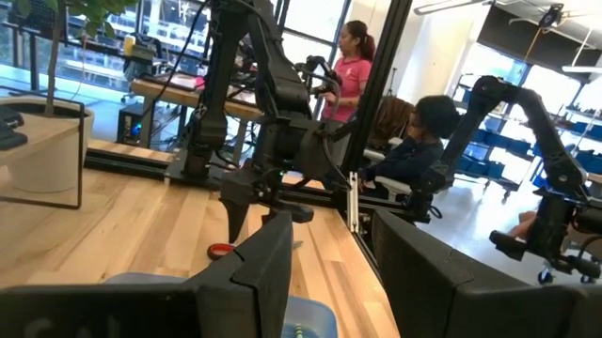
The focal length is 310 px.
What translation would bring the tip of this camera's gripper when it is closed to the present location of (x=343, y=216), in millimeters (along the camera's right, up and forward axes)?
(90, -94, 659)

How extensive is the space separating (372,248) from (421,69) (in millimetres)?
3870

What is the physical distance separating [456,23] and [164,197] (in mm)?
4390

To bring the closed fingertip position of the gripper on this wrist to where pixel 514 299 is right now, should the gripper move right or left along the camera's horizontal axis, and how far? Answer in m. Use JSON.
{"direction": "right", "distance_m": 0.020}

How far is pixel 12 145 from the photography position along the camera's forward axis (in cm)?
33.8

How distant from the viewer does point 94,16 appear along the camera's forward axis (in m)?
0.470

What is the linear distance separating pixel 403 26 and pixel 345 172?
1.176ft

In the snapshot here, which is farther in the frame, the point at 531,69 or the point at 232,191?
the point at 531,69

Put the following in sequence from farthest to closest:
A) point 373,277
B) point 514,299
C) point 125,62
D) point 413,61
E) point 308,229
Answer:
point 413,61, point 125,62, point 308,229, point 373,277, point 514,299

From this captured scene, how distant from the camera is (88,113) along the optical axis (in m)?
0.549

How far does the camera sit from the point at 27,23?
130.61 inches

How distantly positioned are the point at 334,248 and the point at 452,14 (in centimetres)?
427.9

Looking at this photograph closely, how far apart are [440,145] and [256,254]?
163.7 cm

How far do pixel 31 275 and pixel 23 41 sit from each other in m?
4.407

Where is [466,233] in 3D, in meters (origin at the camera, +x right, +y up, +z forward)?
(1.684, -0.641, 3.146)

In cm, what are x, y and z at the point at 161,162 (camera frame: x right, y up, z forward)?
(-34.9, 2.2, 74.2)

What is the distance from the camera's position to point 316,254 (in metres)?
0.572

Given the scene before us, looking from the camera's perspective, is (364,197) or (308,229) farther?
(364,197)

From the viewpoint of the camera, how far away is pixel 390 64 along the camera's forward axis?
27.16 inches

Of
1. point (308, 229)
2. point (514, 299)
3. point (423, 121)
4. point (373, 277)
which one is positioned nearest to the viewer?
point (514, 299)

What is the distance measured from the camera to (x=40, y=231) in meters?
0.437

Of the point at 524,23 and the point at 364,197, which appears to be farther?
the point at 524,23

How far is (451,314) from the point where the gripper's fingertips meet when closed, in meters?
0.055

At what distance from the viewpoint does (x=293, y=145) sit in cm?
43.2

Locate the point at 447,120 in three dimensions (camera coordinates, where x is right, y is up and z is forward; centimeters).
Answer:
(70.3, 25.2, 148.9)

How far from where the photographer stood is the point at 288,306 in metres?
0.402

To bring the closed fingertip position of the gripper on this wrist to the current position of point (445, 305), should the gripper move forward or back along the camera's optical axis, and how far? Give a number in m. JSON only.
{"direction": "back", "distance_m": 0.049}
